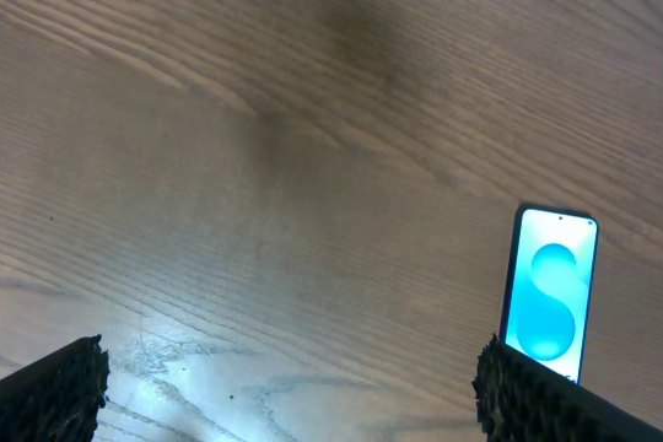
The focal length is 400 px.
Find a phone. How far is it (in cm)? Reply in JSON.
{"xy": [555, 233], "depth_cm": 34.5}
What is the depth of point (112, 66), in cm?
31.4
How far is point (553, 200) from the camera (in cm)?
35.5
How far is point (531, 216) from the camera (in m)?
0.344
